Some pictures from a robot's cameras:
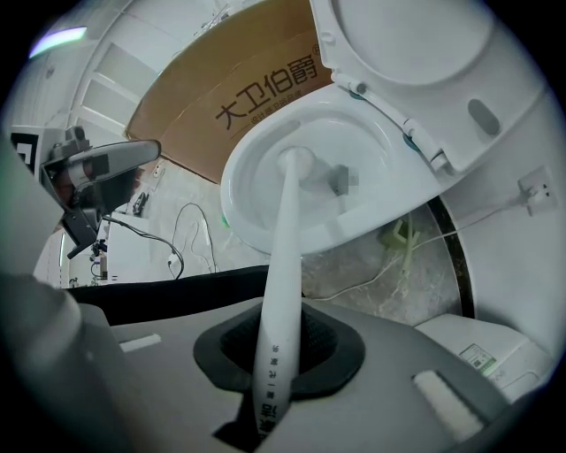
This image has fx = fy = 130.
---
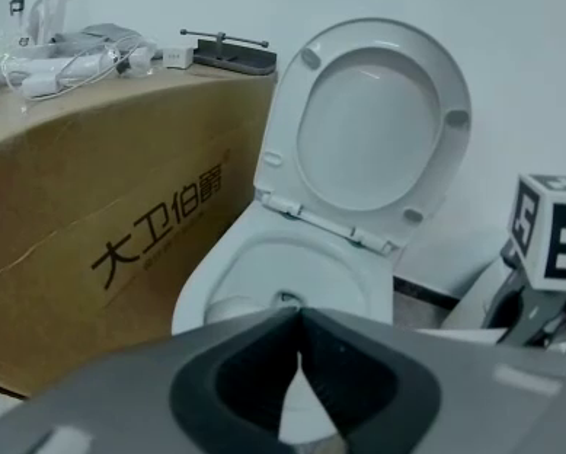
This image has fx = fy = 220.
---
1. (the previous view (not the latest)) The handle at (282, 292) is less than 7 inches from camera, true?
yes
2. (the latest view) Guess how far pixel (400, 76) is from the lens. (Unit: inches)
11.3
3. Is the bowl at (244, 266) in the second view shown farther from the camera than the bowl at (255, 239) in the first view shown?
yes
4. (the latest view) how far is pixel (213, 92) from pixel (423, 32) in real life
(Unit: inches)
14.7
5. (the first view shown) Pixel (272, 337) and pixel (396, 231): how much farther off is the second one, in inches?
12.2
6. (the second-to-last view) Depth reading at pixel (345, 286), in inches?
20.0
